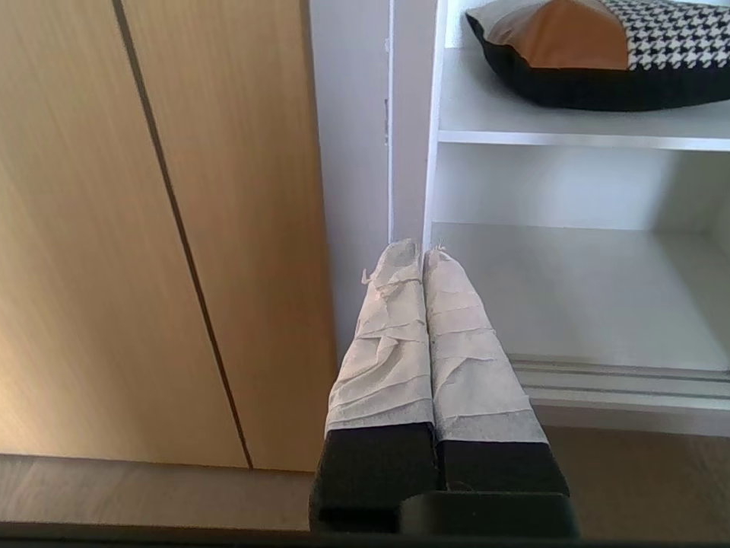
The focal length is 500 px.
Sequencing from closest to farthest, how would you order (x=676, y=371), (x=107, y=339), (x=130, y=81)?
(x=130, y=81) < (x=107, y=339) < (x=676, y=371)

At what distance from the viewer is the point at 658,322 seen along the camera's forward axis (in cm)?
107.0

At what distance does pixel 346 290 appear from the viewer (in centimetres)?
76.9

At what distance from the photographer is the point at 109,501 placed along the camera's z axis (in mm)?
849

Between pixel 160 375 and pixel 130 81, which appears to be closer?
pixel 130 81

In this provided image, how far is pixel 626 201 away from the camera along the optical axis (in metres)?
1.29

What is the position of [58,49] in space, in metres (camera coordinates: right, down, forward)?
(-0.283, -0.206, 0.460)

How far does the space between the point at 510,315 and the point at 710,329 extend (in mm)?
423

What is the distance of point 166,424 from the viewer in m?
0.80

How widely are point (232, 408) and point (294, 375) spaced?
131mm

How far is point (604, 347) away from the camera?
40.20 inches

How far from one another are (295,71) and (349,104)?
150 mm

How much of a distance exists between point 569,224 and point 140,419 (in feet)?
3.71

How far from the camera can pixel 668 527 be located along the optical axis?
0.80 meters

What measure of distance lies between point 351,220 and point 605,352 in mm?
645

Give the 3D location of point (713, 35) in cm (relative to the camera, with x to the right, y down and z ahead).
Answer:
(50.2, -34.4, 71.2)

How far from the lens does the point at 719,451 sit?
0.92 meters

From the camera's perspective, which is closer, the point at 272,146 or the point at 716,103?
the point at 272,146

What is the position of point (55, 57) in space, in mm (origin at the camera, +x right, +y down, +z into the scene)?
(-287, -201, 463)

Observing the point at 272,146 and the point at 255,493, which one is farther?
the point at 255,493

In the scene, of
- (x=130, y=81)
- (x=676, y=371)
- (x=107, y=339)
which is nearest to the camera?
(x=130, y=81)

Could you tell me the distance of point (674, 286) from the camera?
115.8cm

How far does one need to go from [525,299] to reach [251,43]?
34.18 inches
